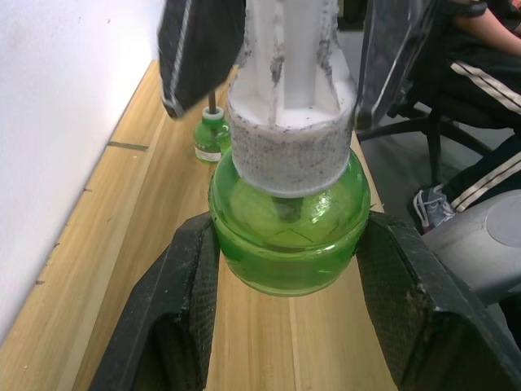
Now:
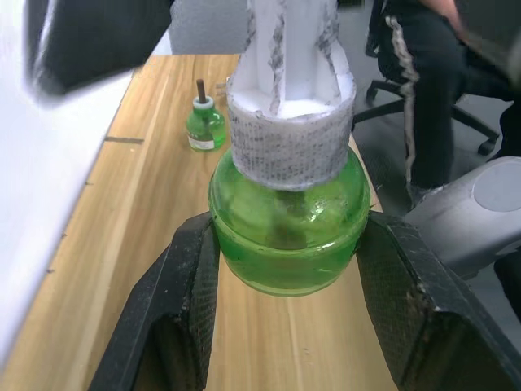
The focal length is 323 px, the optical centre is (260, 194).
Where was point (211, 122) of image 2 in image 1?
[219, 133]
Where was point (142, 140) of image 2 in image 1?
[147, 147]
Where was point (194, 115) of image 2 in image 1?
[203, 125]
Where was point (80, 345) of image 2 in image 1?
[65, 368]
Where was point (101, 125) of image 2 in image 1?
[105, 129]
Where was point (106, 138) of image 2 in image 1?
[108, 143]
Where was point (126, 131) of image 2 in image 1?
[130, 137]
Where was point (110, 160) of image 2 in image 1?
[111, 166]
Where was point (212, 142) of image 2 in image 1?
[219, 155]
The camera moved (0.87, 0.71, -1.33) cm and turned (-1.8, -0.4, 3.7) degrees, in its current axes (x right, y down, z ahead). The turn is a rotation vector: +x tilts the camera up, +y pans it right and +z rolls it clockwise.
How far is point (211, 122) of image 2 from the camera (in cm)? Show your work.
In image 1: (219, 133)
Lens distortion: small
Corrected for the turn = (219, 133) rotated by (1.8, 0.4, -3.7) degrees = (217, 125)
Shift in x = 217 − 211 = 6 px, too small to triangulate
Depth by eye ≈ 33.8 cm
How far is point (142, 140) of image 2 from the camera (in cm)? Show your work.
In image 1: (147, 147)
Lens distortion: small
Corrected for the turn = (147, 147) rotated by (1.8, 0.4, -3.7) degrees = (146, 144)
Shift in x = 146 − 142 = 4 px, too small to triangulate
Depth by eye ≈ 36.5 cm
